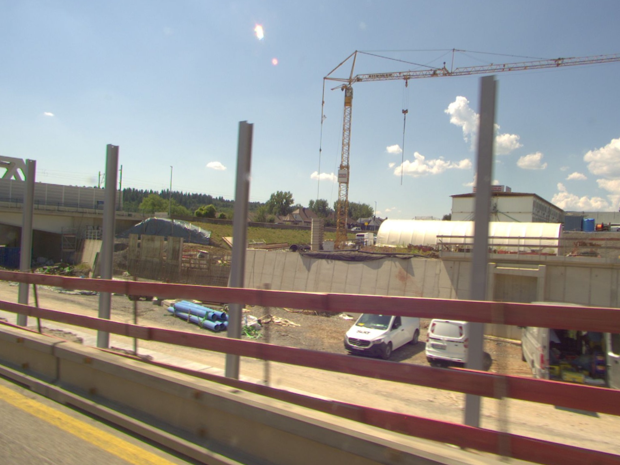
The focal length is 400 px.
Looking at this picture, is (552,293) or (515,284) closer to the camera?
(552,293)

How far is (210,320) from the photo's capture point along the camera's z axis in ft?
67.1

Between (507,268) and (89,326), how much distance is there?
2365 centimetres

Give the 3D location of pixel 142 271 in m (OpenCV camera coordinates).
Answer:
(-20.28, 4.57, 49.90)

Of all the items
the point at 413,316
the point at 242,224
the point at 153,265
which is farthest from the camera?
the point at 153,265

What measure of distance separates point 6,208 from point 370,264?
51.9 metres

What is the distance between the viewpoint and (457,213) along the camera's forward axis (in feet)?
247

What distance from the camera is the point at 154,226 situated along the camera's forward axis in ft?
220

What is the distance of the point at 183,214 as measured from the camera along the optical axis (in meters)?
71.5

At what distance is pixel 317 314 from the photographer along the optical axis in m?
29.0

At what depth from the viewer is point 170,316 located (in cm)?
2306

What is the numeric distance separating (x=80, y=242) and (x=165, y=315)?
4570 centimetres

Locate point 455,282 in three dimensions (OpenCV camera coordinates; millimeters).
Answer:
(9880, 3256, 26402)

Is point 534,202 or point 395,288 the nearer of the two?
point 395,288

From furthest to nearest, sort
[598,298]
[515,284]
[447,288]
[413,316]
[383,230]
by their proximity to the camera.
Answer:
[383,230] > [447,288] > [515,284] > [598,298] > [413,316]

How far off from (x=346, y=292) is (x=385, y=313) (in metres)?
14.4

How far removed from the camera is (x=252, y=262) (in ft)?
122

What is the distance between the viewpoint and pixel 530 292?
24017mm

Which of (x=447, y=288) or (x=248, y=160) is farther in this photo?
(x=447, y=288)

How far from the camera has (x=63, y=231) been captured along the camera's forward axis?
201 ft

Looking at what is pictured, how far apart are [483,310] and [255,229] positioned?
2970 inches

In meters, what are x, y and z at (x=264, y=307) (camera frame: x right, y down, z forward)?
(-3.03, 4.91, 27.43)

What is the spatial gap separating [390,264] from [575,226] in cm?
4912
